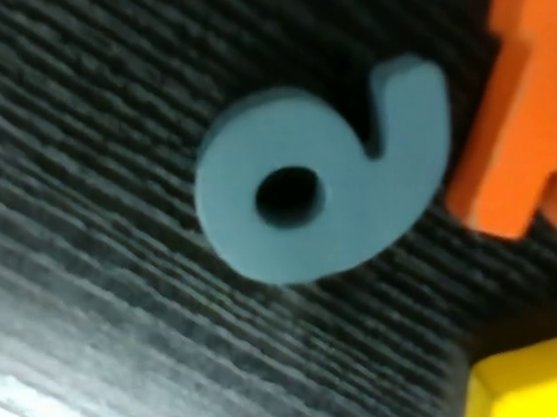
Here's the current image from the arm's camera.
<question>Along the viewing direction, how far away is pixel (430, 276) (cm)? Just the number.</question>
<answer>13.9</answer>
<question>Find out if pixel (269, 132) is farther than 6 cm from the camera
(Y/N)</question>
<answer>Y.</answer>
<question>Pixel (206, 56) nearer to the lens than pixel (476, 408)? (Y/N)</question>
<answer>Y.</answer>
